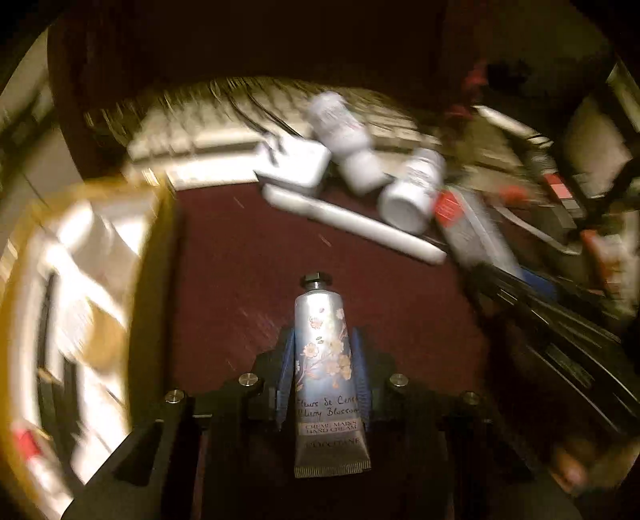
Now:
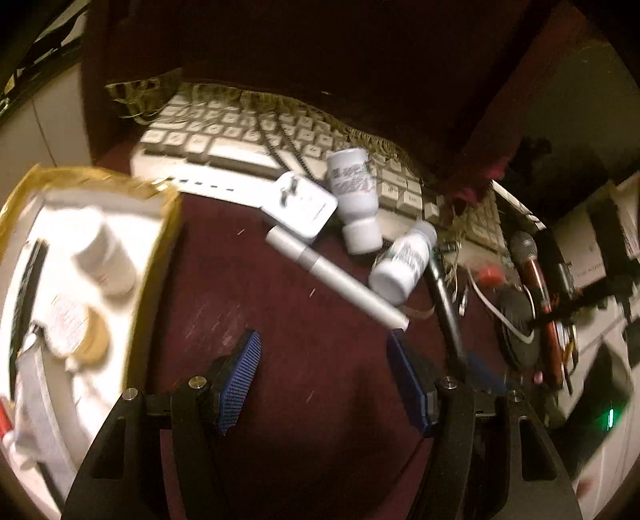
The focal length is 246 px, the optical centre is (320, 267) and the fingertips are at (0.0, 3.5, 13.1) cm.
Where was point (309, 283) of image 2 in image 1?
[322, 233]
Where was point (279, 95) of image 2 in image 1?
[246, 77]
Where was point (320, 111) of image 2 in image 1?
[288, 79]
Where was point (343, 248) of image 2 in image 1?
[348, 192]
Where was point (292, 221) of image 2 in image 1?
[287, 175]
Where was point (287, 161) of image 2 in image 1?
[269, 128]
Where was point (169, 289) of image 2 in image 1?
[176, 279]
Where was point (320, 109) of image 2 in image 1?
[288, 77]
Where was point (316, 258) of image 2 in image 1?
[323, 205]
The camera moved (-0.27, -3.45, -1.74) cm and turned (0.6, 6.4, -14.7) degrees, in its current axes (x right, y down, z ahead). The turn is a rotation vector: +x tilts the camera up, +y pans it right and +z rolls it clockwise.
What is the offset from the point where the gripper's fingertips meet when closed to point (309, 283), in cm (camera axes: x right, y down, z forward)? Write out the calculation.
Same point in image 1: (322, 233)
Lens distortion: small
With the camera's turn undone = (322, 233) rotated by (-0.6, -6.4, 14.7) degrees = (303, 234)
Parallax in y = 234 − 283 = -49 px
Pixels from centre = 234 − 267 = -33 px
Depth = (focal length × move down − pixels from centre × move ahead) / parallax = (246 × (-3.45) − (-33) × (-1.74)) / (-49) = (-848.7 − 57.42) / (-49) = -906.12 / (-49) = 18.5 cm
Right of the camera = (x − centre x) × depth / focal length = (309 − 320) × 18.5 / 246 = -0.8 cm
Down from the camera = (y − centre y) × depth / focal length = (283 − 267) × 18.5 / 246 = 1.2 cm
From the fingertips = (right, down, depth) − fingertips = (-0.8, 1.2, 18.5) − (0.0, 3.5, 13.1) = (-0.8, -2.3, 5.4) cm
Would closing now pinch that exact spot? no
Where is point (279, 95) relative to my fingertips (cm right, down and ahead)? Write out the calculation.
Same point in image 1: (246, 77)
Lens distortion: too large to triangulate
Estimated depth ≈ 20.2 cm
Right of the camera ≈ -4.1 cm
Down from the camera ≈ -17.4 cm
From the fingertips = (right, down, depth) − fingertips = (-4.1, -17.4, 20.2) − (0.0, 3.5, 13.1) = (-4.1, -20.9, 7.1) cm
Would closing now pinch that exact spot? no
